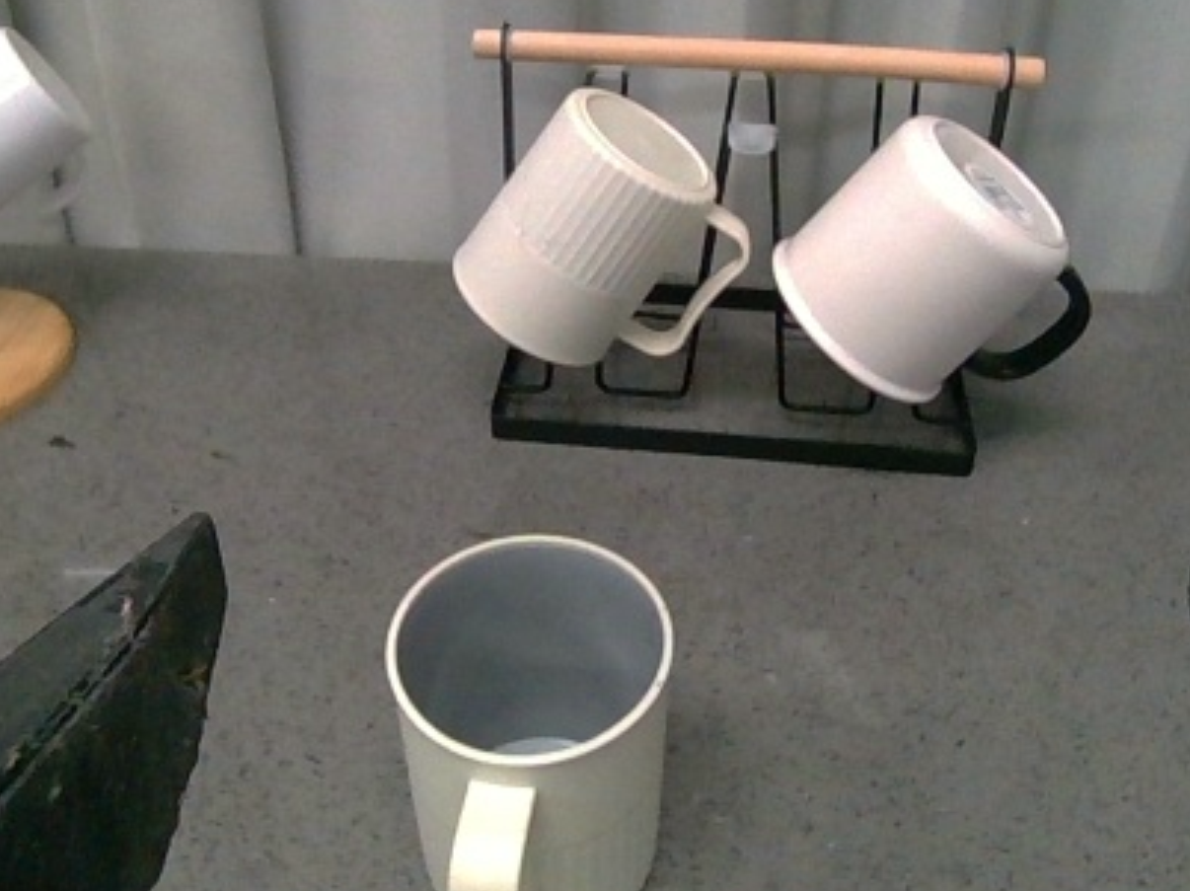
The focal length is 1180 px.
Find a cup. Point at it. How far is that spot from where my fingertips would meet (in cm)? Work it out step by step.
Where the fingertips would meet: at (680, 545), depth ≈ 10.0 cm
Cup: at (531, 729), depth ≈ 41.3 cm
Ahead = object depth − fingertip depth = 41.3 − 10.0 = 31.3 cm
Right of the fingertips ≈ -2.8 cm
Down from the fingertips ≈ 13.5 cm
Straight-line distance = √(ahead² + right² + down²) = √(31.3² + (-2.8)² + 13.5²) = 34.2 cm
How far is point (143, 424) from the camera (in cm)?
56.9
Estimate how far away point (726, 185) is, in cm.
52.7
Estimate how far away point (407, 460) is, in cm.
54.8
